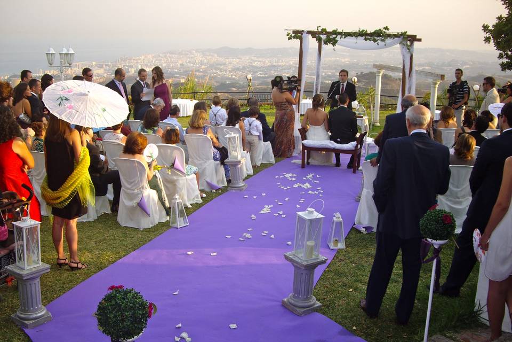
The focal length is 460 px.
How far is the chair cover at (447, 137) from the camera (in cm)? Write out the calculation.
Endpoints: (448, 128), (448, 148)
Actual span ≈ 36.3 cm
Apparent span = 148 − 128 = 20 px
Depth = focal length × actual span / apparent span = 460 × 36.3 / 20 = 834.9 cm
